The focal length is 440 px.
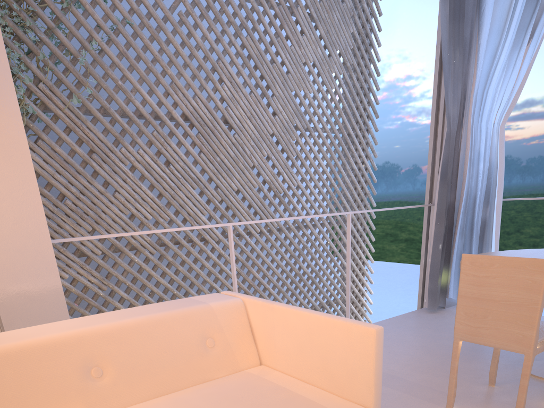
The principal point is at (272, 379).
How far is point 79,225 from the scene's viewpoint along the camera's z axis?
2616mm

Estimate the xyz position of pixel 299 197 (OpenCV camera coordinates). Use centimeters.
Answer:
(24, -155, 372)

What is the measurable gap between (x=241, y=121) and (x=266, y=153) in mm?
300

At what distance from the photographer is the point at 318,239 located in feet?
13.1

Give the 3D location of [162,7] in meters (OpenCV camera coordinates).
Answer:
(-0.65, -2.21, 2.59)

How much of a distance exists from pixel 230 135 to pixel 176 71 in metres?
1.41

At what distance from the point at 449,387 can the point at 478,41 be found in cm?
154

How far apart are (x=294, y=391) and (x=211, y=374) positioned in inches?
7.9

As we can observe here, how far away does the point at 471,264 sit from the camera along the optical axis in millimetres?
1022

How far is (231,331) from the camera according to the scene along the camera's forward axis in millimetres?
970

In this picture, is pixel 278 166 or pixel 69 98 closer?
pixel 69 98

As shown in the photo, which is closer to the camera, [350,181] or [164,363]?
[164,363]

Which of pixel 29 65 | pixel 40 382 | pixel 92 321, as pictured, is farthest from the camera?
pixel 29 65

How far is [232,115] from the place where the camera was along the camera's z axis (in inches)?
121

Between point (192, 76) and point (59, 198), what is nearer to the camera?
point (59, 198)

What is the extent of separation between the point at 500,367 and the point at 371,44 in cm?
383

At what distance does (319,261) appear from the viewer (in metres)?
4.07

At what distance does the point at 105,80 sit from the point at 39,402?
101 inches

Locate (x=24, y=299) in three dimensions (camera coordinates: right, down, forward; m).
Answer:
(-0.60, -0.19, 1.05)

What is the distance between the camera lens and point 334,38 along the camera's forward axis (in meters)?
3.55

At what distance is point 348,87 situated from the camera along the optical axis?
12.7 ft

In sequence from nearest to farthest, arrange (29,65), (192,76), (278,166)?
1. (29,65)
2. (192,76)
3. (278,166)

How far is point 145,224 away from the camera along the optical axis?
112 inches
